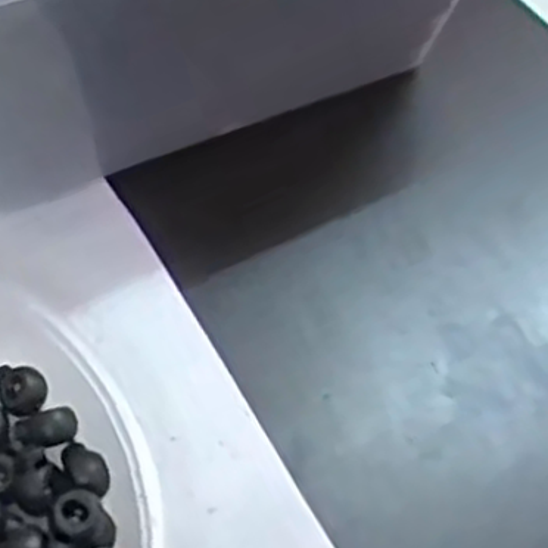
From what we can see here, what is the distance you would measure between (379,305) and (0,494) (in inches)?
6.96

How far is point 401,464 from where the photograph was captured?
0.399 metres

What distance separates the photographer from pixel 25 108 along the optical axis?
447mm

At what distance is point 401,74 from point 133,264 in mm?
190

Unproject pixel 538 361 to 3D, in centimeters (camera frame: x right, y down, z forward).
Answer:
(10.7, 3.5, 42.9)

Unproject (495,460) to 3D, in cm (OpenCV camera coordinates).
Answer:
(8.3, 7.0, 40.2)

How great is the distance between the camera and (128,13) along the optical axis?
0.441 metres

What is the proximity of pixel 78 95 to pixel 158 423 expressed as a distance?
163 mm

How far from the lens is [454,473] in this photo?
1.308ft

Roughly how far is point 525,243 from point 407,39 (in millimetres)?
111

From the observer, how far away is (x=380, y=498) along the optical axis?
15.31 inches

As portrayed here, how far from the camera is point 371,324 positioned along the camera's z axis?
16.93 inches

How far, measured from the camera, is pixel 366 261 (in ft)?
1.467

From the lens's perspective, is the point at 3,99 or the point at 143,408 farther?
the point at 3,99

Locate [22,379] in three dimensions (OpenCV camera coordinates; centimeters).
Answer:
(-9.2, 3.8, 36.3)

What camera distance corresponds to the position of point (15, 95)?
44.6cm

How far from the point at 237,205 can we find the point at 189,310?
0.193 m

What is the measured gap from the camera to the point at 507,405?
1.363ft

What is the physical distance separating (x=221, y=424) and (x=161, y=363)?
3.3cm
